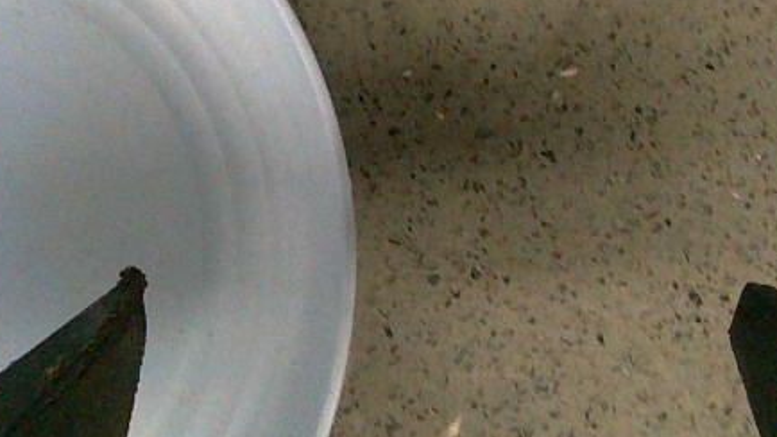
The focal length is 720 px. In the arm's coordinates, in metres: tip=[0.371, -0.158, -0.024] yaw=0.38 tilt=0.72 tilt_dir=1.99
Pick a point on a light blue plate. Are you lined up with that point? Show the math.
Light blue plate: pixel (17, 154)
Going straight down, the gripper lands at: (415, 297)
Error right in the picture ≈ -0.093 m
Error up in the picture ≈ 0.031 m
Picture right, in the arm's axes = (cos(yaw), sin(yaw)) = (cos(0.38), sin(0.38)) = (0.929, 0.371)
Picture up, in the arm's axes = (-sin(yaw), cos(yaw)) = (-0.371, 0.929)
Move = error right * picture right + error up * picture up = -0.093 * (0.929, 0.371) + 0.031 * (-0.371, 0.929) = (-0.098, -0.006) m
Target = tip + move = (0.371, -0.158) + (-0.098, -0.006) = (0.273, -0.164) m
Distance to move = sqrt((-0.098)^2 + (-0.006)^2) = 0.098 m
Lined up (within 0.02 m)? 0.098 >= 0.02, so no
